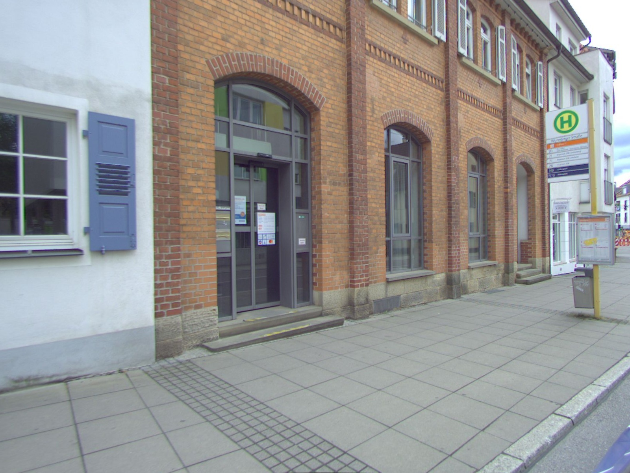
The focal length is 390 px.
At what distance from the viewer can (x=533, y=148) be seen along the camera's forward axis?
1323 cm

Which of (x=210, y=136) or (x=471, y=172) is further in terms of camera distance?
(x=471, y=172)

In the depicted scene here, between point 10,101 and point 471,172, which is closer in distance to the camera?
point 10,101

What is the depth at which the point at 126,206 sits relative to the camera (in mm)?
4131

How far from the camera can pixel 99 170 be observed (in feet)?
13.1

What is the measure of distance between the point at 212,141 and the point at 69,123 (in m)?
1.61

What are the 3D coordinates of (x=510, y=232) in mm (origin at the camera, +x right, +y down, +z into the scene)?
(5836, -117, 11483)

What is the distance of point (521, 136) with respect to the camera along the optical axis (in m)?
12.3

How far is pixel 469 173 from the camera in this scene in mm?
10412

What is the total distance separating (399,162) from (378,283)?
9.76 ft

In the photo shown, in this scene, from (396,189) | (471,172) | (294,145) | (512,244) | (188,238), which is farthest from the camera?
(512,244)

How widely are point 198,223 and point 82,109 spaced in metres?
1.69

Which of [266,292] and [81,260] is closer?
[81,260]

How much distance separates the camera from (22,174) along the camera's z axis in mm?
3758

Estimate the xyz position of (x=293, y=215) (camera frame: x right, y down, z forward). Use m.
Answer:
(-0.35, -0.33, 6.34)

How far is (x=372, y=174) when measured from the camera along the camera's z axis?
7325 mm

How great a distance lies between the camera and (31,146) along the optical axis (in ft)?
12.4

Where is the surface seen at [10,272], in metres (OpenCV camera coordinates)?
(-2.71, 0.30, 3.58)

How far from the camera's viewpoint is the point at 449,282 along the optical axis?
923cm

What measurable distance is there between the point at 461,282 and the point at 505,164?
4423 millimetres

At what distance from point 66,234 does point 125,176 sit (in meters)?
0.79

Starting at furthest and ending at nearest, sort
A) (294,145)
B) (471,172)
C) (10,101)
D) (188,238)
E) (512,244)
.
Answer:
(512,244) > (471,172) > (294,145) > (188,238) > (10,101)

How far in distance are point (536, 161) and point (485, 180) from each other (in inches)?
138
